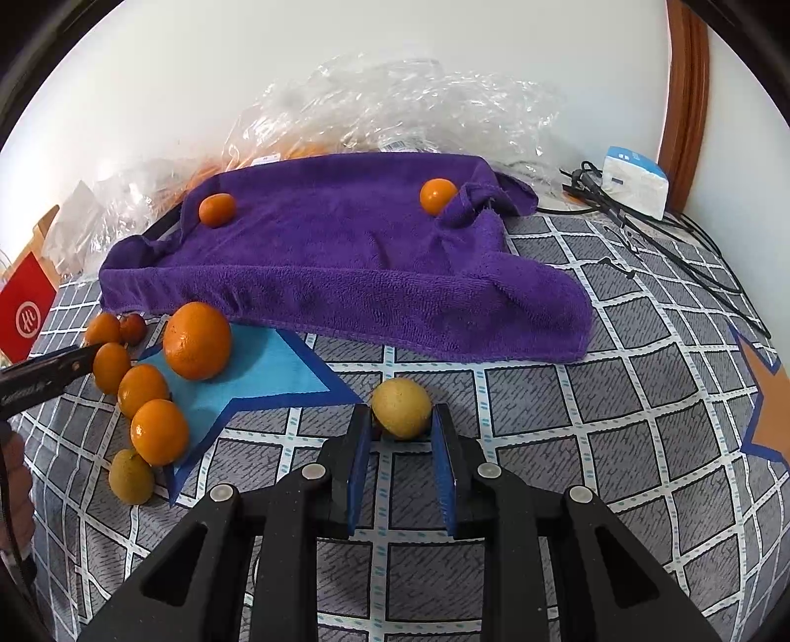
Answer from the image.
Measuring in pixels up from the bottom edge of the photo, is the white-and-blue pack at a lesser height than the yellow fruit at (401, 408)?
no

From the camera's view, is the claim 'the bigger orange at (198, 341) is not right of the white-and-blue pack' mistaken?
no

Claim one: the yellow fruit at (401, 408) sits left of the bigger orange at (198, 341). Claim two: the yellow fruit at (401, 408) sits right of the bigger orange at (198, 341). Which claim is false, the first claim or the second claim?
the first claim

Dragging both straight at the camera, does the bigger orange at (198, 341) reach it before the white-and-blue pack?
yes

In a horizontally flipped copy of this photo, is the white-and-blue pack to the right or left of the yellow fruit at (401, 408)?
left

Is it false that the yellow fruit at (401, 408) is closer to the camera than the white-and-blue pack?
no

